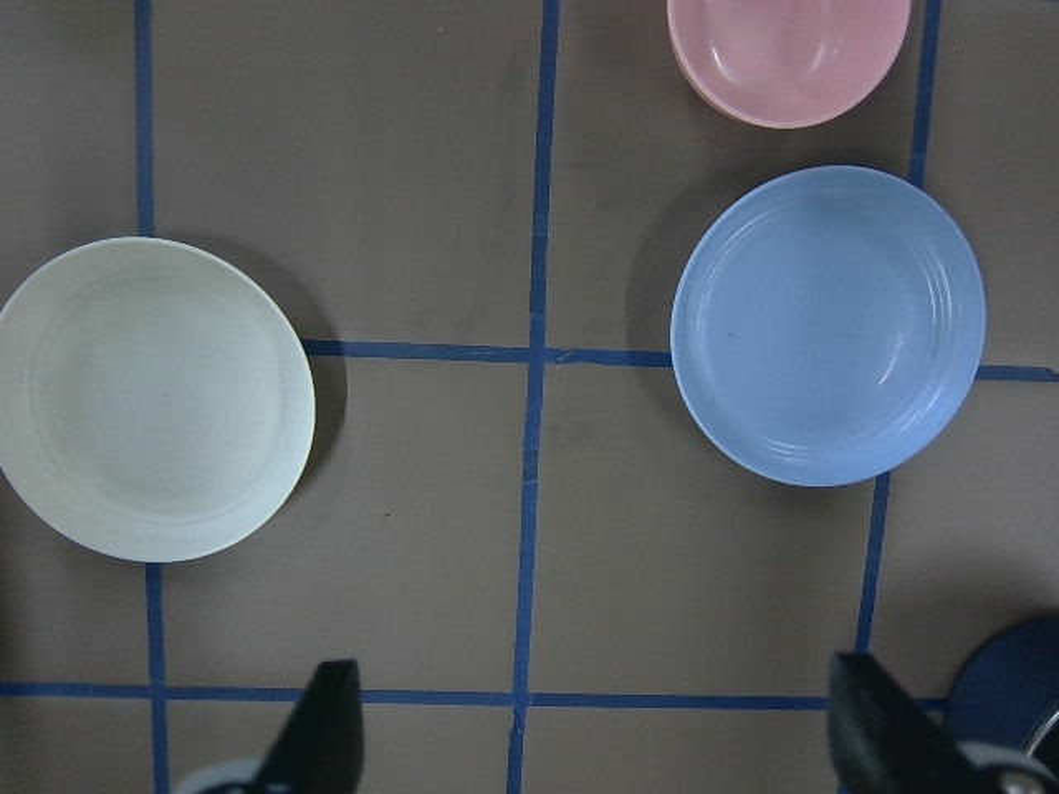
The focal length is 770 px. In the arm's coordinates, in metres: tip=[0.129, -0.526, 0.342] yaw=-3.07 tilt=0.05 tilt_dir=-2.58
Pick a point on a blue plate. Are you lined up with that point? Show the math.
Blue plate: at (829, 326)
Going straight down, the gripper lands at: (530, 438)
Error right in the picture: about 0.196 m
Error up in the picture: about 0.068 m
Picture right, in the arm's axes = (cos(yaw), sin(yaw)) = (cos(-3.07), sin(-3.07)) = (-0.997, -0.072)
Picture up, in the arm's axes = (-sin(yaw), cos(yaw)) = (0.072, -0.997)
Move = error right * picture right + error up * picture up = 0.196 * (-0.997, -0.072) + 0.068 * (0.072, -0.997) = (-0.191, -0.082) m
New position = tip + move = (0.129, -0.526) + (-0.191, -0.082) = (-0.062, -0.608) m
Distance to move = sqrt((-0.191)^2 + (-0.082)^2) = 0.208 m
Lined up (within 0.02 m)? 0.208 >= 0.02, so no
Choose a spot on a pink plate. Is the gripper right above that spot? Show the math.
Pink plate: at (773, 62)
Going straight down, the gripper lands at: (530, 438)
Error right in the picture: about 0.154 m
Error up in the picture: about 0.231 m
Picture right, in the arm's axes = (cos(yaw), sin(yaw)) = (cos(-3.07), sin(-3.07)) = (-0.997, -0.072)
Picture up, in the arm's axes = (-sin(yaw), cos(yaw)) = (0.072, -0.997)
Move = error right * picture right + error up * picture up = 0.154 * (-0.997, -0.072) + 0.231 * (0.072, -0.997) = (-0.137, -0.241) m
New position = tip + move = (0.129, -0.526) + (-0.137, -0.241) = (-0.008, -0.767) m
Distance to move = sqrt((-0.137)^2 + (-0.241)^2) = 0.277 m
Lined up (within 0.02 m)? 0.277 >= 0.02, so no
